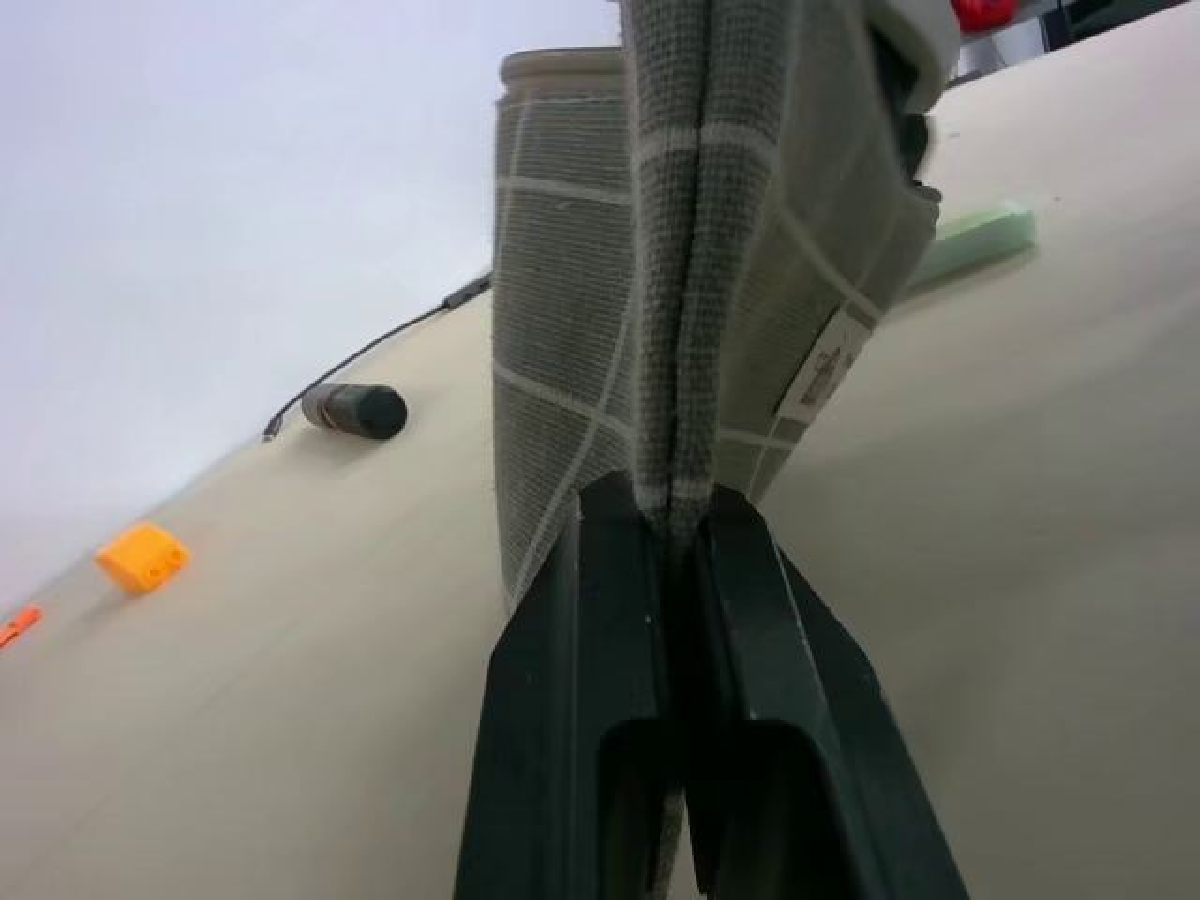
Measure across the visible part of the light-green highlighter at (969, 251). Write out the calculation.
Actual size ≈ 2.2 cm
Edge pixels: (957, 218), (977, 269)
Size in pixels = sqrt((977 - 957)^2 + (269 - 218)^2) = 55 px
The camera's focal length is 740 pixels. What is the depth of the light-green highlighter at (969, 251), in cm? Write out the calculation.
Depth = focal length * actual size / size in pixels = 740 * 2.2 / 55 = 29.6 cm
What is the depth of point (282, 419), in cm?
68.0
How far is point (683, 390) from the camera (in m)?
0.072
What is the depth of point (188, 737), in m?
0.255
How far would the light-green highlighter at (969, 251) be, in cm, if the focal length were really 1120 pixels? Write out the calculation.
Depth = focal length * actual size / size in pixels = 1120 * 2.2 / 55 = 44.8 cm
